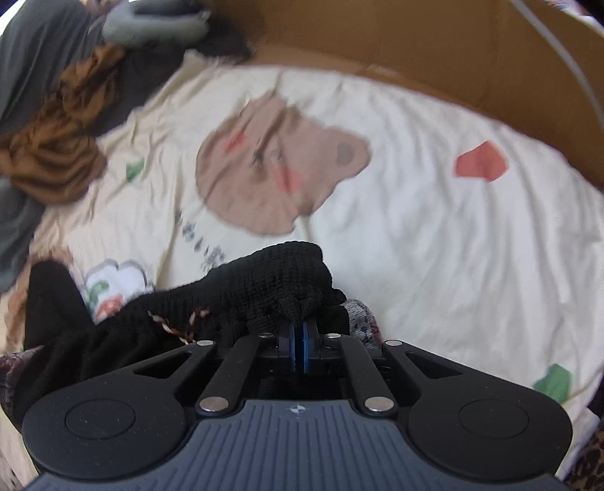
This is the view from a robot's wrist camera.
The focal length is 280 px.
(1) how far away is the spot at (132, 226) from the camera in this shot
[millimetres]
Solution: I'd estimate 304 millimetres.
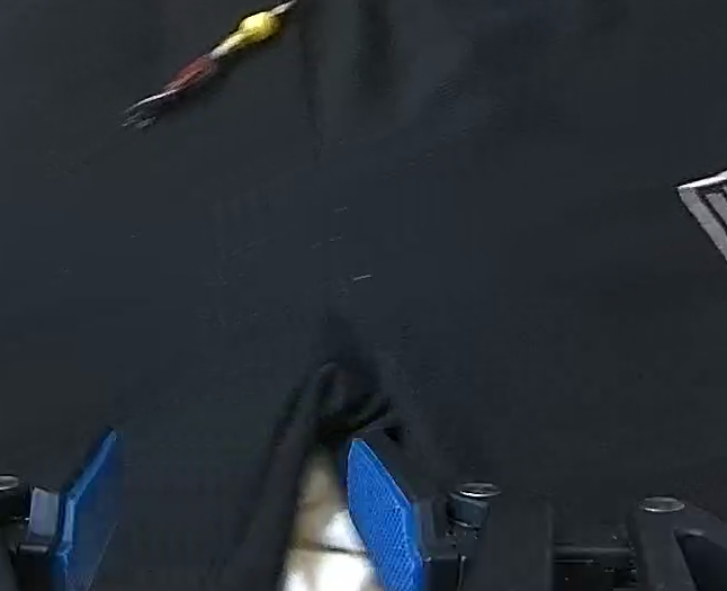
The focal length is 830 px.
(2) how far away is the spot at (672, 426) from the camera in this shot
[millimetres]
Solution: I'd estimate 285 millimetres.
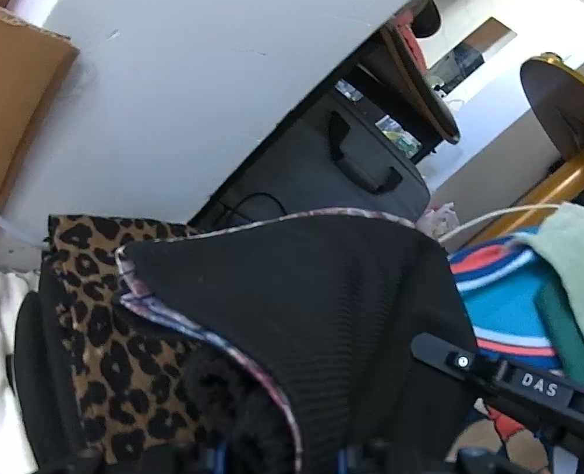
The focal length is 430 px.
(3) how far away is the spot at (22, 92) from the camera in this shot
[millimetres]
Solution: I'd estimate 252 millimetres.
